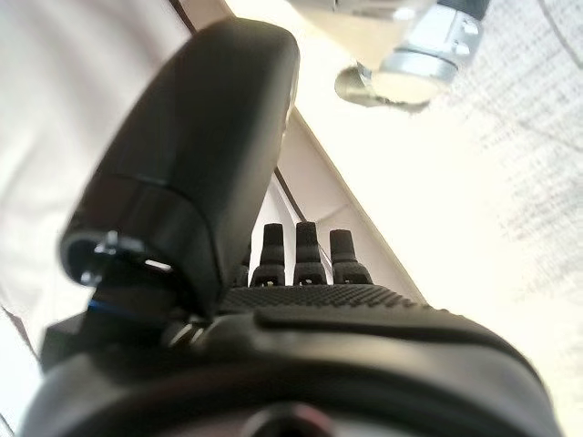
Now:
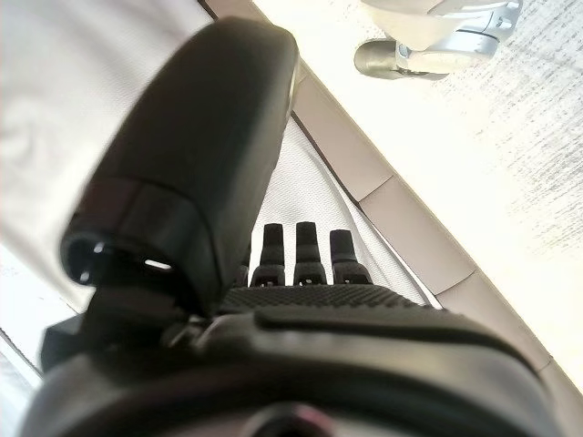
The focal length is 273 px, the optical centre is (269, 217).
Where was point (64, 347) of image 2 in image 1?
on the gripper
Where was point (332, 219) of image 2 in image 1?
hidden
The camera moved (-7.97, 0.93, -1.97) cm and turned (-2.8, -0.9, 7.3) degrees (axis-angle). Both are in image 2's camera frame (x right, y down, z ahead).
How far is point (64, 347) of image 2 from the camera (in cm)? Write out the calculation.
Same point in image 1: it moves with the camera, so can't triangulate
Estimated depth ≈ 5.3 cm
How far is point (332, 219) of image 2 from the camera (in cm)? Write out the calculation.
Same point in image 1: hidden, so can't triangulate
Estimated depth ≈ 43.4 cm
